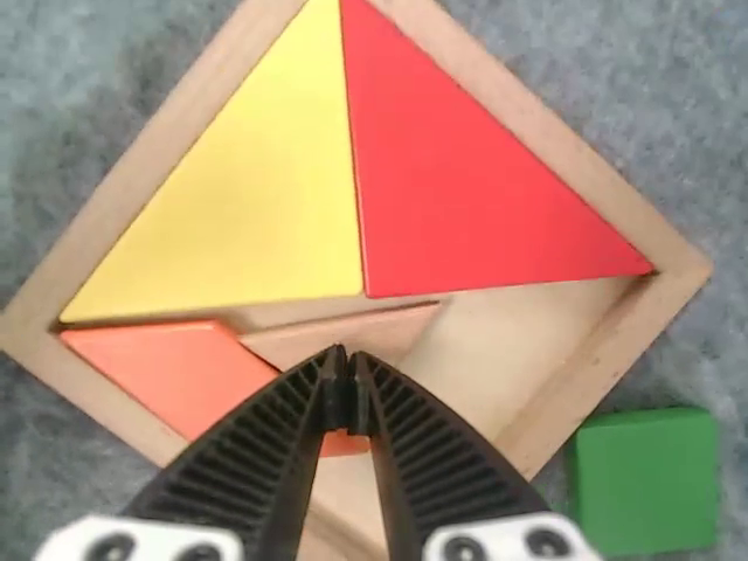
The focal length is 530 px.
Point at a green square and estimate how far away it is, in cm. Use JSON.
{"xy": [645, 479], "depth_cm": 13.7}
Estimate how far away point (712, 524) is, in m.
0.139
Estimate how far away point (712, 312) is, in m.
0.140
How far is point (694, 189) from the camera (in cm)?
13.7
